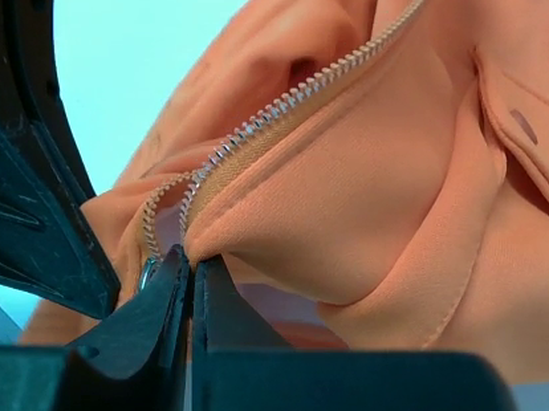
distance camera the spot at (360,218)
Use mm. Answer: 154
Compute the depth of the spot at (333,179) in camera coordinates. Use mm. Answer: 146
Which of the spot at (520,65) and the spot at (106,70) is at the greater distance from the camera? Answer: spot at (106,70)
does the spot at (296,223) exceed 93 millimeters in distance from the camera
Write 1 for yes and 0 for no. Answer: 1
